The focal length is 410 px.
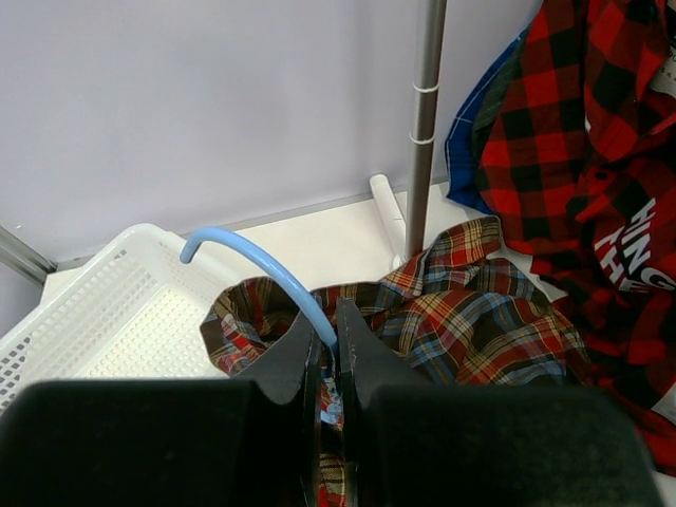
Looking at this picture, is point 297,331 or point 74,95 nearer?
point 297,331

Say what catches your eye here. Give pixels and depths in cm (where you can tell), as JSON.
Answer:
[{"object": "light-blue hanger", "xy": [277, 270]}, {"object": "container", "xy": [94, 322], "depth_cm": 57.6}]

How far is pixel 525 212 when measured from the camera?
1.876 ft

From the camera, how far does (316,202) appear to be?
0.71 metres

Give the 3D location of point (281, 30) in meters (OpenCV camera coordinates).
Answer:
(-0.066, -0.260, 0.467)

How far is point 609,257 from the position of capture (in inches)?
16.85

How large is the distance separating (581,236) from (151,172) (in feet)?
1.91

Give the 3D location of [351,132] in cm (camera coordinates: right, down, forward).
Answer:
(1.7, -18.4, 60.7)

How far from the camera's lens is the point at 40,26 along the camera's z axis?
0.42 meters

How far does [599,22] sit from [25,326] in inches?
28.59

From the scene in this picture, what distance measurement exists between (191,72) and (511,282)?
1.568 feet

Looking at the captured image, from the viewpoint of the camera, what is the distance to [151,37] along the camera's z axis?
0.45 meters

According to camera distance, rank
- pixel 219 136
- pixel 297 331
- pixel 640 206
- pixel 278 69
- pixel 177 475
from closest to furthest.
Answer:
pixel 177 475 → pixel 297 331 → pixel 640 206 → pixel 278 69 → pixel 219 136

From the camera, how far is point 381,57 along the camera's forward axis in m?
0.52

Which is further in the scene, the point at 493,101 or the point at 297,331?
the point at 493,101

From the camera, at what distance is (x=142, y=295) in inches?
24.37

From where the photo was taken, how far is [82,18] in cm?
42.2

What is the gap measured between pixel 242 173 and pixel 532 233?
1.413 feet
